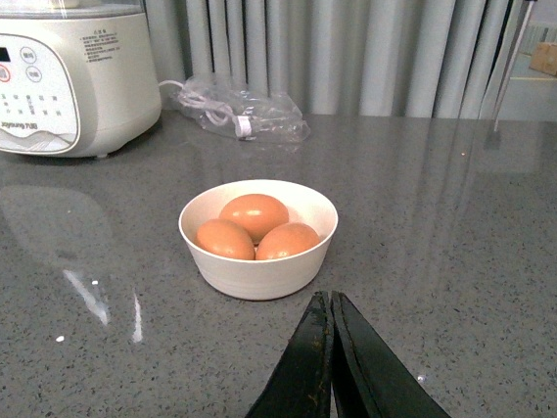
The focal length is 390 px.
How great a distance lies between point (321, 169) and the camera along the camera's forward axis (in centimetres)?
49.3

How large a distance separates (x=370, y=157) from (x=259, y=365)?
36.8cm

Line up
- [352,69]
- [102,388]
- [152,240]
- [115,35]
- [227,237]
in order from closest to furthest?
[102,388] → [227,237] → [152,240] → [115,35] → [352,69]

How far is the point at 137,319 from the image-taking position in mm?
268

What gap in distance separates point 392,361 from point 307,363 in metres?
0.016

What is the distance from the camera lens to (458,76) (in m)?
0.658

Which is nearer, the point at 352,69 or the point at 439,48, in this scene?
the point at 439,48

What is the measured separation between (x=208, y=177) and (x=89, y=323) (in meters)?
0.243

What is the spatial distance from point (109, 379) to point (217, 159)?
341 millimetres

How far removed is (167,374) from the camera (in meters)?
0.230

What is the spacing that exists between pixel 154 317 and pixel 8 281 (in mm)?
131

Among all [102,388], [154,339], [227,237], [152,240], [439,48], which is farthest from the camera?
[439,48]

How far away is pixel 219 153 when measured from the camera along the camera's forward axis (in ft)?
1.779

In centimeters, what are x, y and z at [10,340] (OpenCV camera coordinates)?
(-17.4, 8.5, 25.3)

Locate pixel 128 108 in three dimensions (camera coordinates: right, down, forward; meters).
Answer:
(-0.193, -0.130, 0.507)

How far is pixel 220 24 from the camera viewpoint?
664 mm

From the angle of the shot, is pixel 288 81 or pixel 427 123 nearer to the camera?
pixel 427 123

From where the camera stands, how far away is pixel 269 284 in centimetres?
26.5

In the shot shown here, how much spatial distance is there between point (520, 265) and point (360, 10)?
1.665ft

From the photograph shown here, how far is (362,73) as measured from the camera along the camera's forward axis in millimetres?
699

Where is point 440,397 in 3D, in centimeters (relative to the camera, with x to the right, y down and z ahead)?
(9.2, 10.7, 21.4)

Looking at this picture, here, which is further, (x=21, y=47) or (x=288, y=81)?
(x=288, y=81)

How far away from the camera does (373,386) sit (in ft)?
0.217
